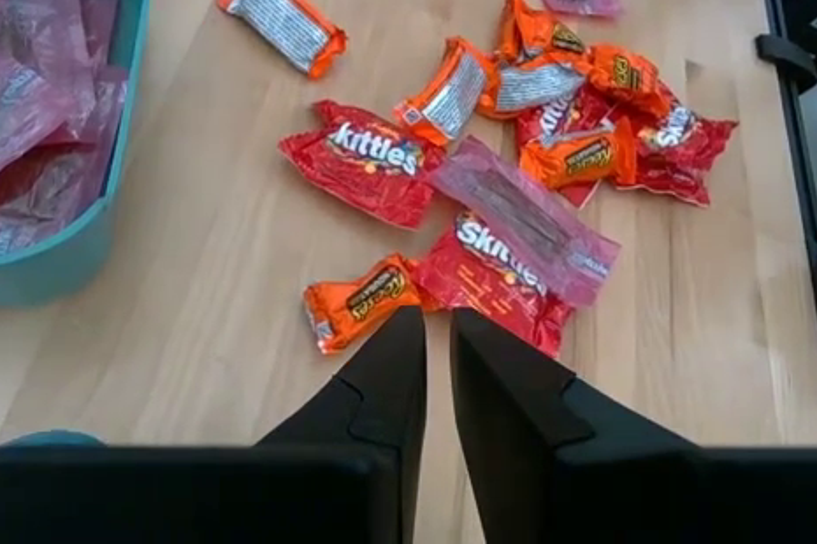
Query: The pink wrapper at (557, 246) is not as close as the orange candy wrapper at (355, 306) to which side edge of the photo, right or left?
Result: left
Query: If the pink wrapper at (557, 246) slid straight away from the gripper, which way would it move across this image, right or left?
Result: right
